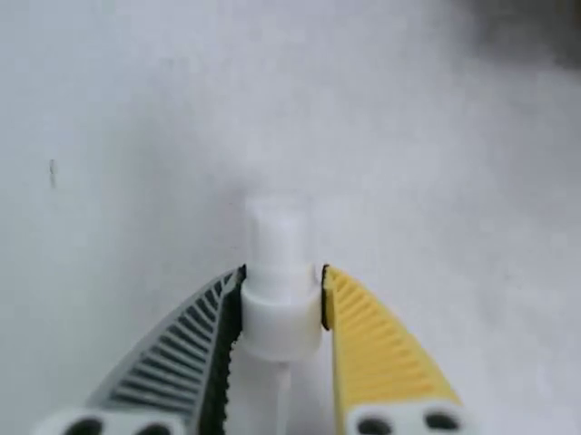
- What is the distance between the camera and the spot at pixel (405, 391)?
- about 82 millimeters
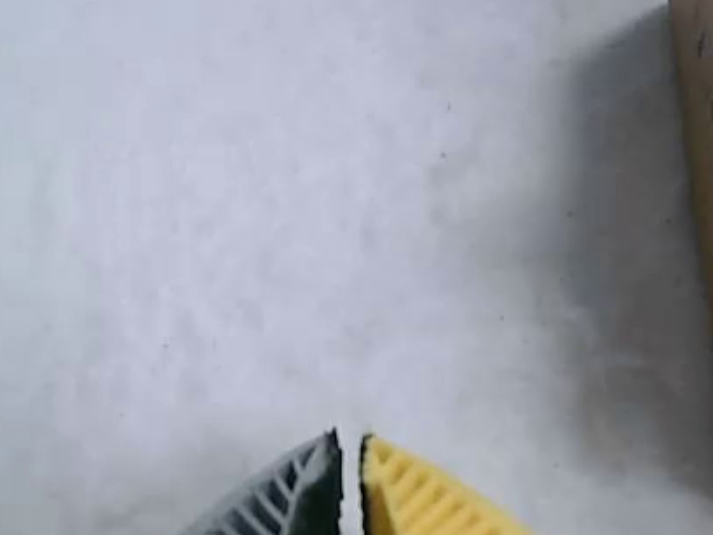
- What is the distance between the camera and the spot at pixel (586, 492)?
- about 164 millimeters
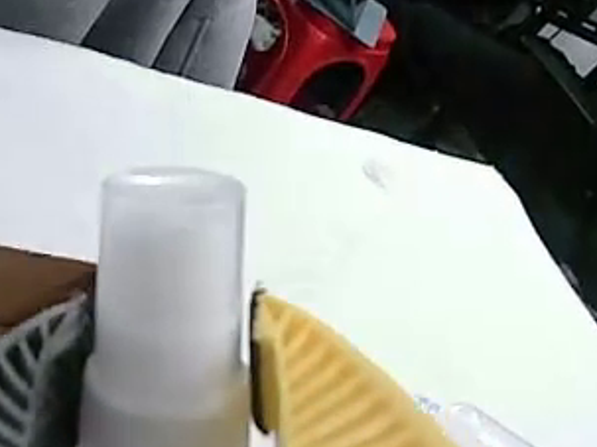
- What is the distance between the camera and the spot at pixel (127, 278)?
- about 114 millimeters
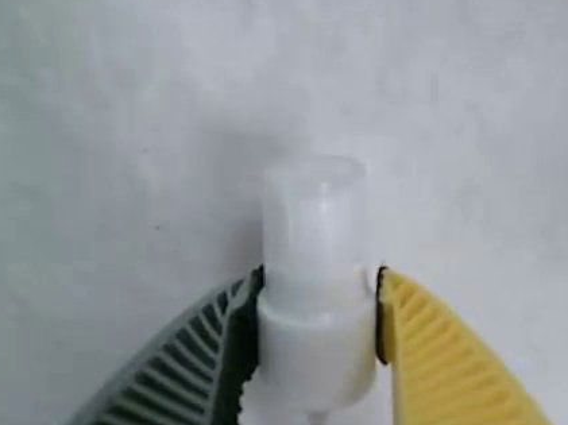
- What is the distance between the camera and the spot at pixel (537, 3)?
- about 118 millimeters
